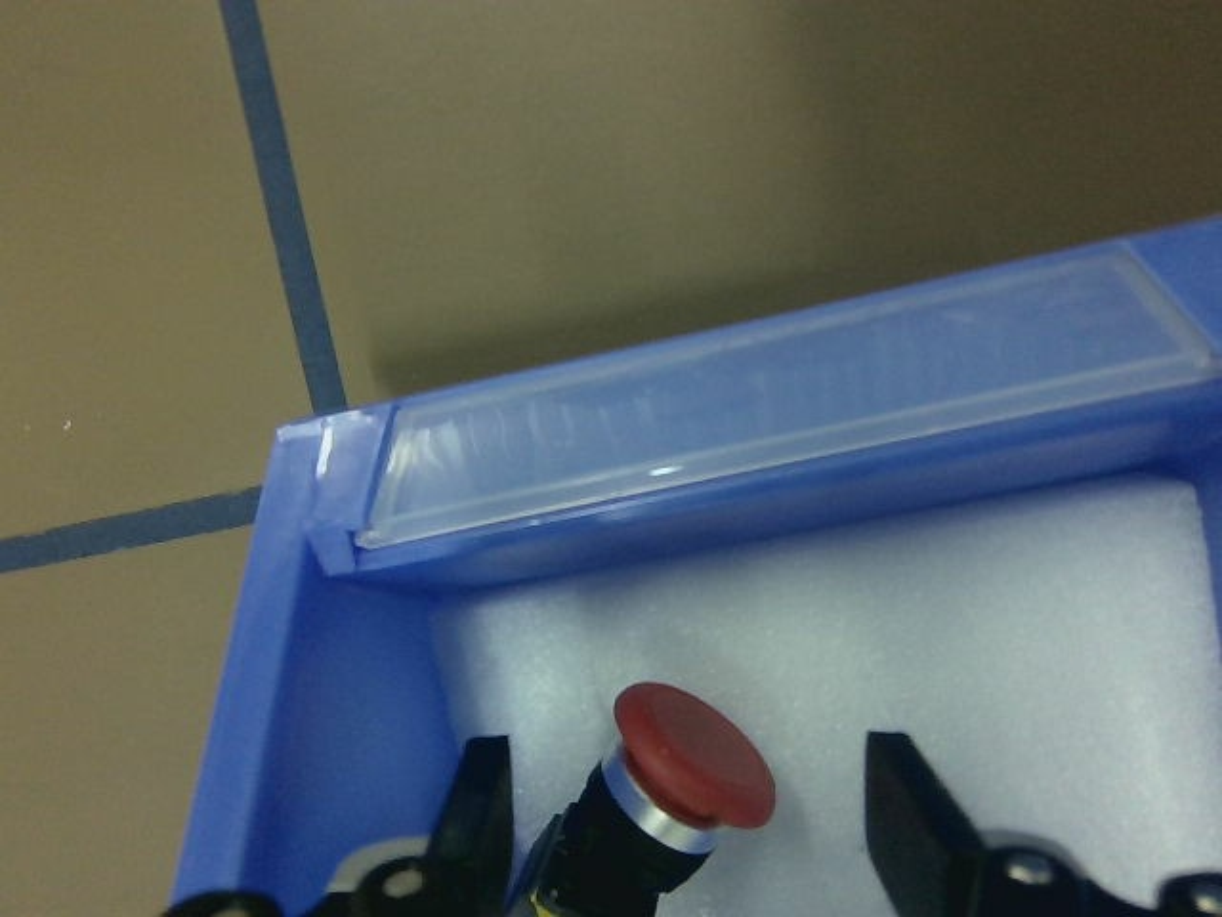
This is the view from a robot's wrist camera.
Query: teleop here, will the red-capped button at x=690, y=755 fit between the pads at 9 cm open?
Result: Yes
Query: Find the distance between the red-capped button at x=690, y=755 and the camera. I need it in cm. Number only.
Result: 17.7
